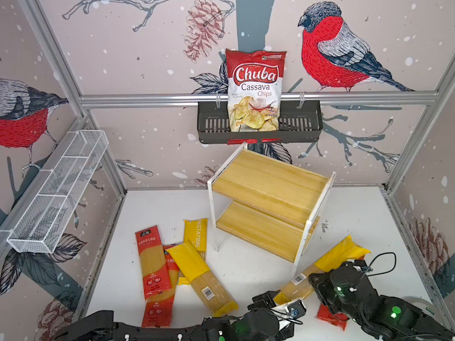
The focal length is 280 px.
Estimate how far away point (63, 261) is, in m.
0.89
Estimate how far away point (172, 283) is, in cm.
92.3
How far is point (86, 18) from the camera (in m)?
0.79
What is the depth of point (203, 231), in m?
1.08
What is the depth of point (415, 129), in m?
1.05
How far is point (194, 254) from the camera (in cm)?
97.9
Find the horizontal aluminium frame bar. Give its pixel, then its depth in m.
(366, 95), 0.942 m
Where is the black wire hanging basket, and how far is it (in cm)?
(297, 120), 96.6 cm
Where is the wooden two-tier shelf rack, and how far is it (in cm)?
(271, 204), 73.7 cm
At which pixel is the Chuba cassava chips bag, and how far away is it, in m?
(255, 79), 0.851 m
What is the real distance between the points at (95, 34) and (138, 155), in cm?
43.1
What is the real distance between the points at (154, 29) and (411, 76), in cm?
80.6
